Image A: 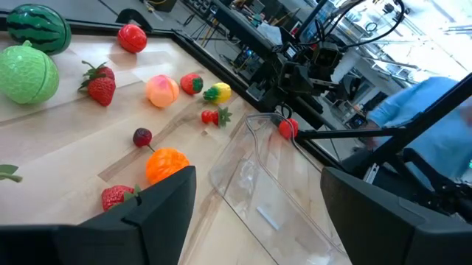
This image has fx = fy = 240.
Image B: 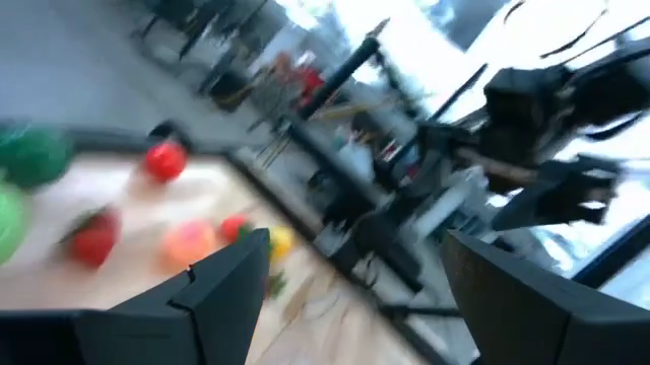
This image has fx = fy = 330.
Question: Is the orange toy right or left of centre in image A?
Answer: Left.

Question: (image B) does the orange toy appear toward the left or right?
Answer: Left.

